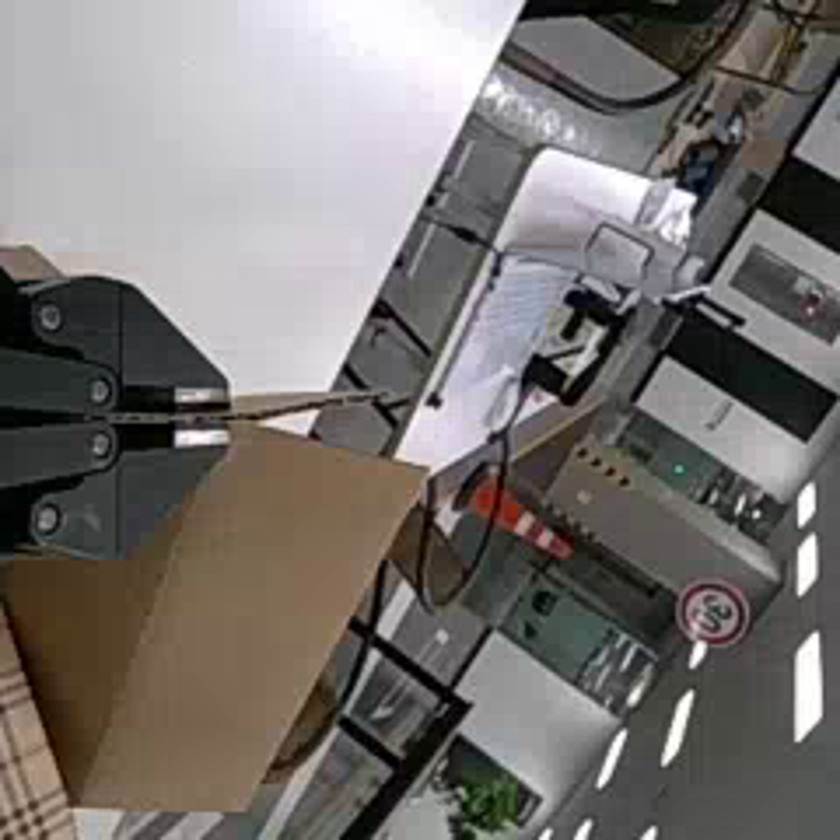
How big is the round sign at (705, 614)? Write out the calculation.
Actual size: about 42.1 cm
Endpoints: (680, 614), (747, 614)
Size in pixels = 747 - 680 = 67 px
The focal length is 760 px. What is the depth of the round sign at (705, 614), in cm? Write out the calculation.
Depth = focal length * actual size / size in pixels = 760 * 42.1 / 67 = 477.6 cm
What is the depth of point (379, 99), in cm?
41.6
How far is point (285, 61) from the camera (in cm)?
34.4
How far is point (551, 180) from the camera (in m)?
1.048
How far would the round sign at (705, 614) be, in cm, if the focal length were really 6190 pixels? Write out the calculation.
Depth = focal length * actual size / size in pixels = 6190 * 42.1 / 67 = 3889.5 cm
